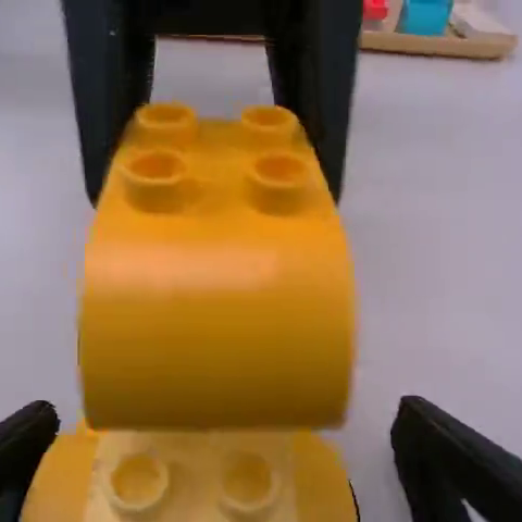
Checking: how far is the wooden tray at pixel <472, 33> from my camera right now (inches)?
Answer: 14.3 inches
